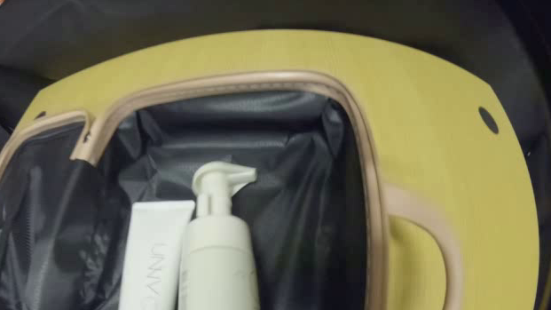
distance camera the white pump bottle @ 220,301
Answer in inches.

~4.4in

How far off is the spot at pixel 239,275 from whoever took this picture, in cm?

~12.9cm

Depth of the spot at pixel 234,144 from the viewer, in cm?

~27.8cm

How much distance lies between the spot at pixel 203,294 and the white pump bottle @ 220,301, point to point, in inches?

~0.4in

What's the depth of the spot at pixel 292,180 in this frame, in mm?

~251mm

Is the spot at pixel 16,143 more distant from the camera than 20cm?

yes

